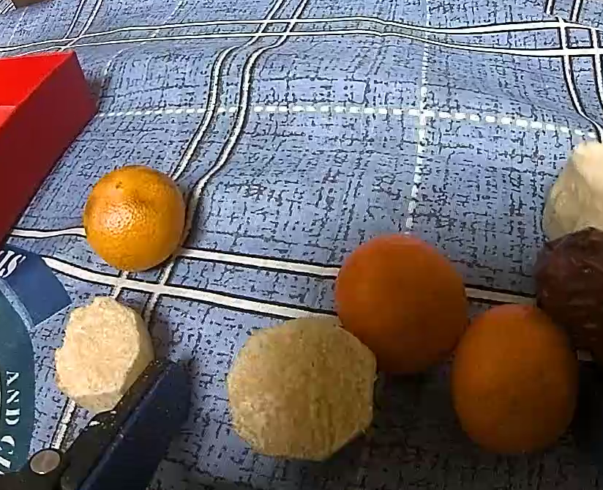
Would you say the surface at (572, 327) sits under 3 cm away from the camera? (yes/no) No.
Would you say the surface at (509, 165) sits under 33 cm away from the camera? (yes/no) Yes.
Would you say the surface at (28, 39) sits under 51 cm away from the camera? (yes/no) Yes.
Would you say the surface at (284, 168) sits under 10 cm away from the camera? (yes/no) No.
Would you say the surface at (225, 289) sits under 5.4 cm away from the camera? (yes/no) No.
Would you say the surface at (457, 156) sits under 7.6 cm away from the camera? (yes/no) No.
